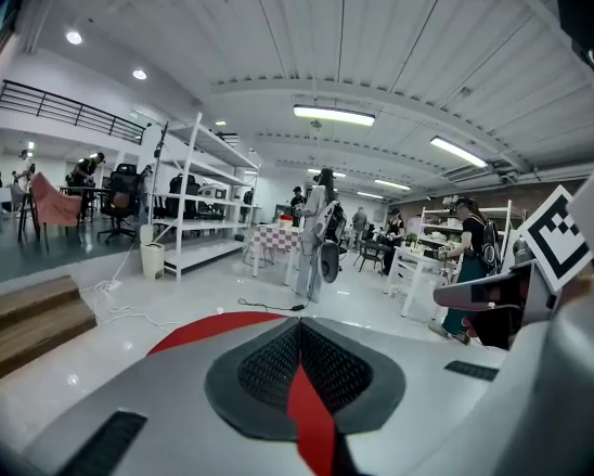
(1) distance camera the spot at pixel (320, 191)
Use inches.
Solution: 68.0 in from the camera.
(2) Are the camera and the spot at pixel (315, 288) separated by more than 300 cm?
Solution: No.
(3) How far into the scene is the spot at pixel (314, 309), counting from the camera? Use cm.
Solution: 165.5 cm from the camera.
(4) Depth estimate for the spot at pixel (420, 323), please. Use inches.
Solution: It's roughly 60.3 in from the lens.
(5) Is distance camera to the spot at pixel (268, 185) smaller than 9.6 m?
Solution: Yes.
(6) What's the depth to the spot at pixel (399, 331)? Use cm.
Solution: 138.2 cm or so.
